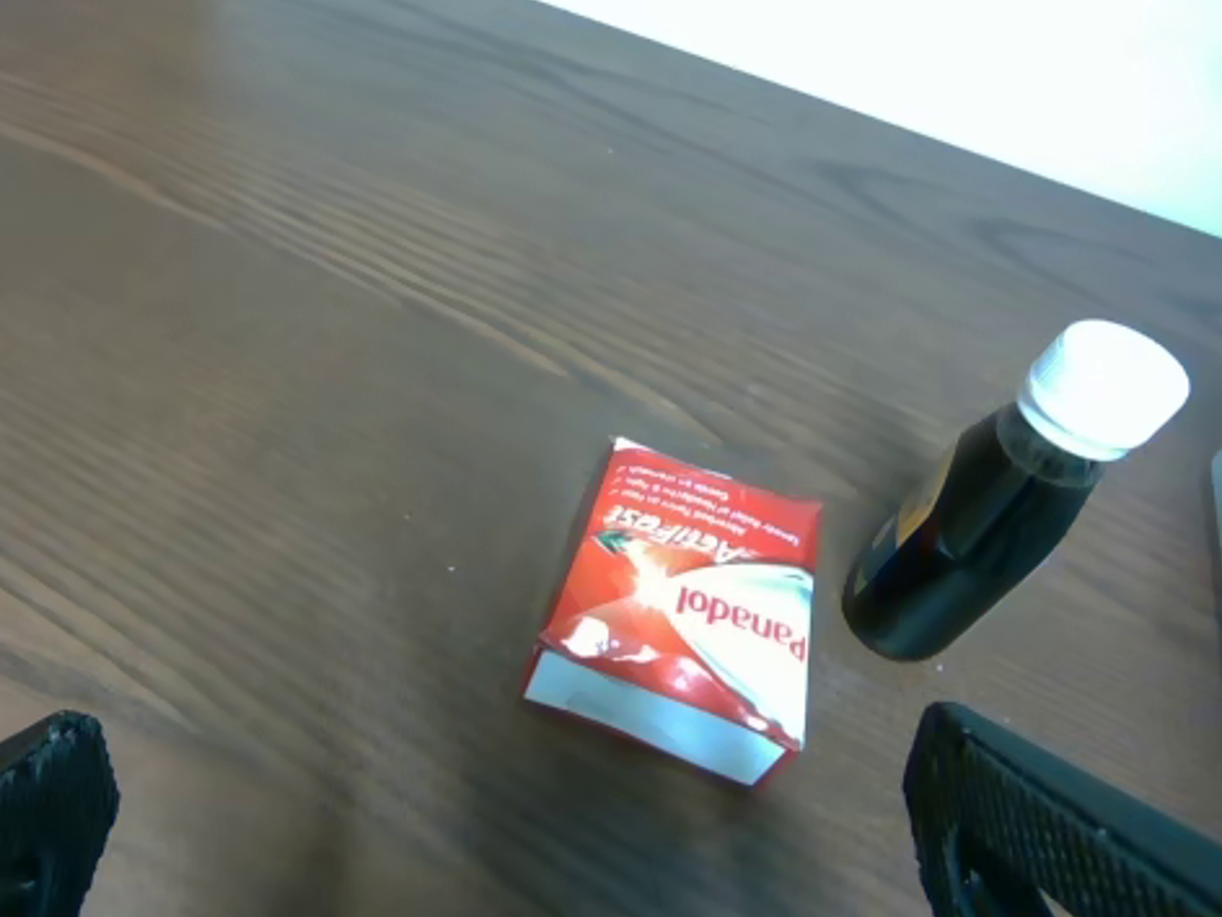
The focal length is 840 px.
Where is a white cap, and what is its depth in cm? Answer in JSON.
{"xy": [1109, 387], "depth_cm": 19.7}
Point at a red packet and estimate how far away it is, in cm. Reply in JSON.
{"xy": [677, 635], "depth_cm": 22.1}
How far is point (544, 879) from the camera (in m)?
0.209
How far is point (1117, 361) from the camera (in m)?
0.199
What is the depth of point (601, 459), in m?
0.305
